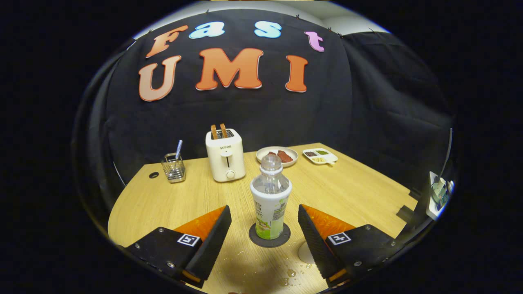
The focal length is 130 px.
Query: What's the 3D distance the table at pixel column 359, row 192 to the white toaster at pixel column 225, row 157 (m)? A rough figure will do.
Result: 0.48 metres
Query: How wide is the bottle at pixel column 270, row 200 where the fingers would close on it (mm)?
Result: 46 millimetres
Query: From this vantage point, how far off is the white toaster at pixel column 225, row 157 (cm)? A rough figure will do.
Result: 40 centimetres
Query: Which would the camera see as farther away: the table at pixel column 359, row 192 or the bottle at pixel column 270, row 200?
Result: the table
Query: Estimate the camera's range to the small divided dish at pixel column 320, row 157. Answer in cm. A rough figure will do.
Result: 61 centimetres
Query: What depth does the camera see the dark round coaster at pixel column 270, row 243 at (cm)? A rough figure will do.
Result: 22 centimetres
